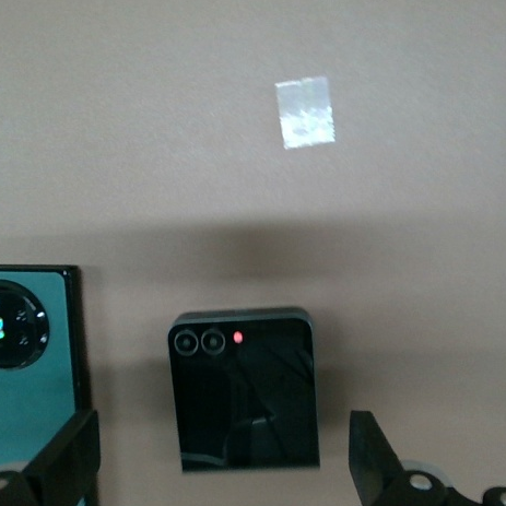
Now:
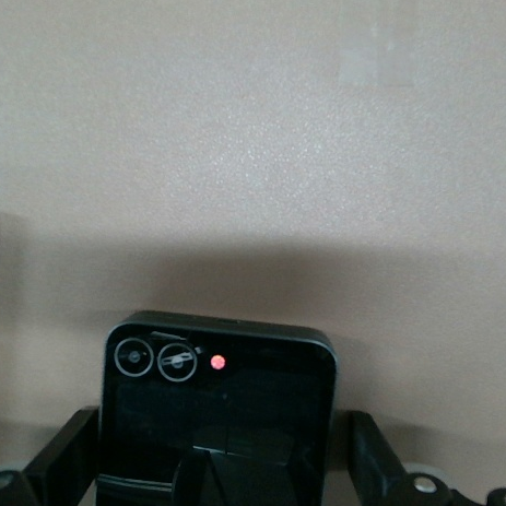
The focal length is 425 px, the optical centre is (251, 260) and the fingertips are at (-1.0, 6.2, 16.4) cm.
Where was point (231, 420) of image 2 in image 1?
[253, 376]
